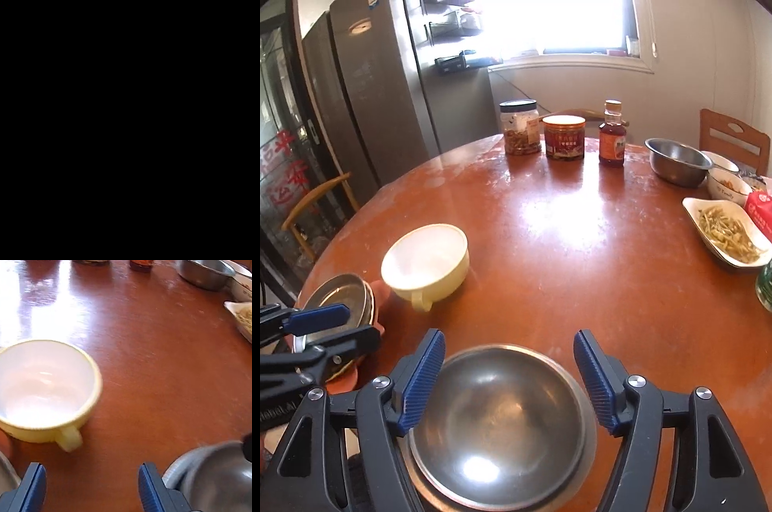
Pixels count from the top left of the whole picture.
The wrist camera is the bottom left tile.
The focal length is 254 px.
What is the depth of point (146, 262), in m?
0.508
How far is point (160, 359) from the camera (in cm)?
34.0
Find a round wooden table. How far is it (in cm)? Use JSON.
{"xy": [138, 330], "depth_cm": 37.7}
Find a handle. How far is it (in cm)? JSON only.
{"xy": [69, 439], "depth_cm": 20.6}
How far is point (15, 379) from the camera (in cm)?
26.4
